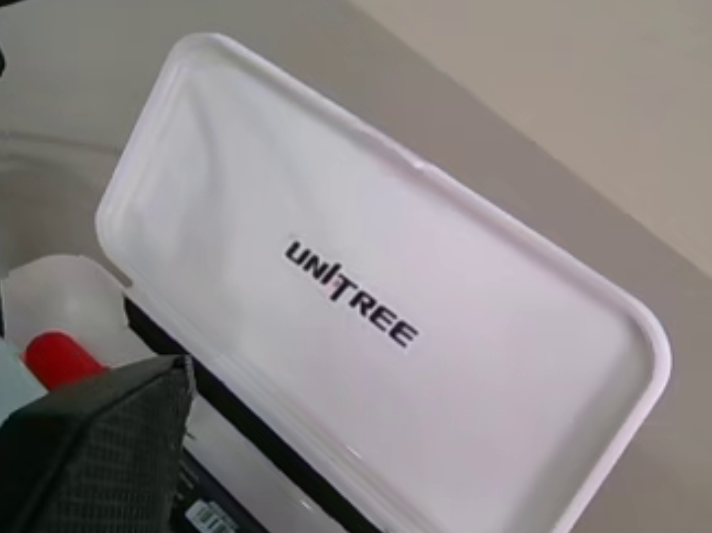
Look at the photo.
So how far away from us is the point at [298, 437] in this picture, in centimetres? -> Maybe 26.6 cm.
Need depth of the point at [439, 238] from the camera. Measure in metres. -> 0.250 m or so.
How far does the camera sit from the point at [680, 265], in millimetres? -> Around 381 mm.
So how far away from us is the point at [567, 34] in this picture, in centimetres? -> Around 56.2 cm.
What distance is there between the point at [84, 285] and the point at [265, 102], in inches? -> Close to 3.9 in.
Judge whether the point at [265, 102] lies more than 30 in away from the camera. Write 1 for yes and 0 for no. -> 0
